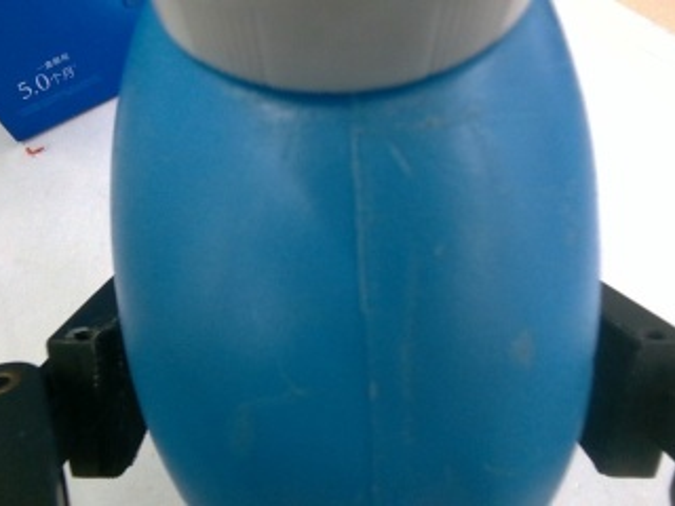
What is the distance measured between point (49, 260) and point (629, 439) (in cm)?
24.2

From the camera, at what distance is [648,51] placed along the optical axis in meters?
0.288

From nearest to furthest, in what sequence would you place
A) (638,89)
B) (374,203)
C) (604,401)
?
(374,203) → (604,401) → (638,89)

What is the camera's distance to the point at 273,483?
6.0 cm

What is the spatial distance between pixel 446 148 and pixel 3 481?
62 millimetres

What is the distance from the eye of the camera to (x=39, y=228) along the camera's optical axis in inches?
9.03

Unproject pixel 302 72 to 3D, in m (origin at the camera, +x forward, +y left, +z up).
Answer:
(0.055, 0.004, 0.022)

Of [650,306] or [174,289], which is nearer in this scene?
[174,289]

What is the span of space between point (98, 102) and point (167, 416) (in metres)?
0.264

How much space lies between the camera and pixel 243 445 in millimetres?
60

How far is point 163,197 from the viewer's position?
0.193 ft

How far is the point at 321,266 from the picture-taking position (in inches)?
2.20

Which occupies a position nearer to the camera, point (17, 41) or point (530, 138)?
point (530, 138)

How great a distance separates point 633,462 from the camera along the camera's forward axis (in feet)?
0.250

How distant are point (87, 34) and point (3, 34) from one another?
0.131 feet

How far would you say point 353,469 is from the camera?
5.9 centimetres

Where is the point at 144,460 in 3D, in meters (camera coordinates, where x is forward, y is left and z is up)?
(0.179, 0.078, -0.084)
